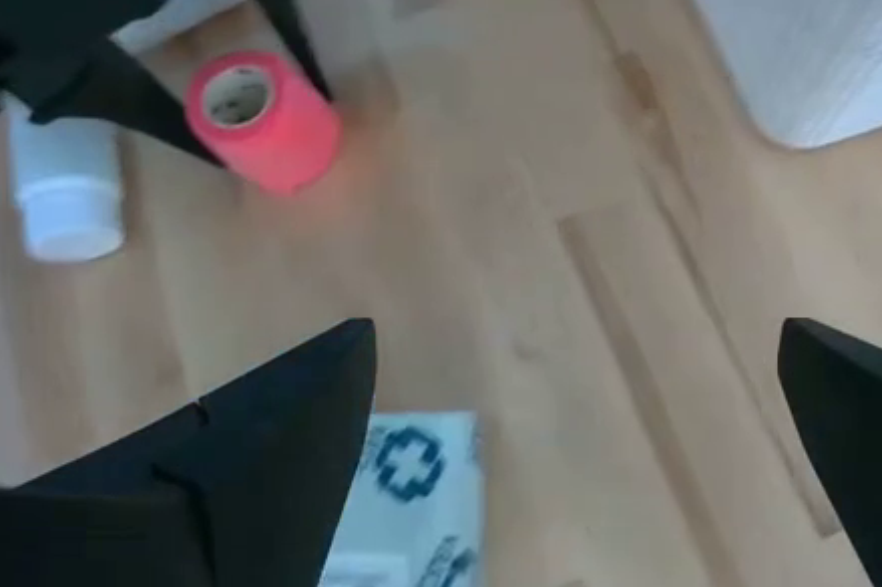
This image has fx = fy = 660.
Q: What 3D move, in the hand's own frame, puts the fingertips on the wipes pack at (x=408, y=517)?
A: 50 millimetres to the left / 95 millimetres down / 65 millimetres forward
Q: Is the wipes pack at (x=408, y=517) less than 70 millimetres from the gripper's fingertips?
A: no
